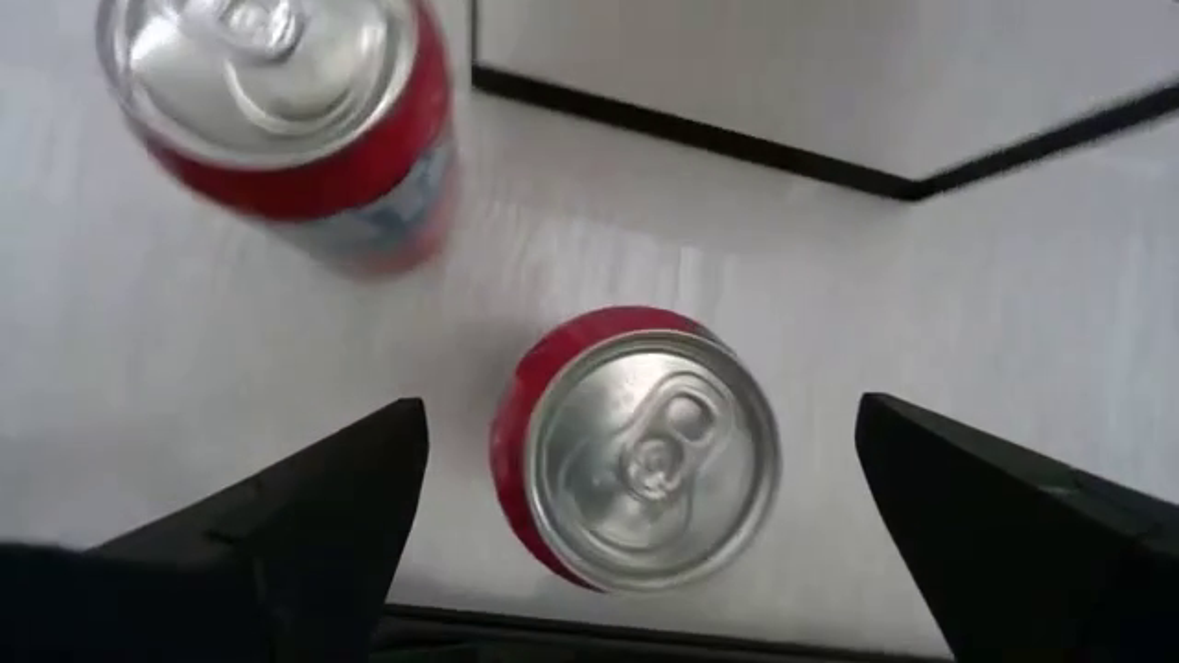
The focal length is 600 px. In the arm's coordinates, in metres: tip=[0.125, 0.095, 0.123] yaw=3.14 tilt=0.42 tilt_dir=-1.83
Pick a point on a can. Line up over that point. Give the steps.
Can: pixel (636, 466)
Where the gripper would land: (634, 428)
Gap right in the picture ≈ 0.000 m
Gap up in the picture ≈ -0.008 m
Picture right, in the arm's axes = (cos(yaw), sin(yaw)) = (cos(3.14), sin(3.14)) = (-1.000, 0.002)
Picture up, in the arm's axes = (-sin(yaw), cos(yaw)) = (-0.002, -1.000)
Move = gap right · picture right + gap up · picture up = 0.000 · (-1.000, 0.002) + (-0.008) · (-0.002, -1.000) = (0.000, 0.008) m
Target = tip + move = (0.125, 0.095) + (0.000, 0.008) = (0.125, 0.103) m
Length of the move = √(0.000² + 0.008²) = 0.008 m
Lined up to begin with (within 0.02 m)? 0.008 < 0.02, so yes
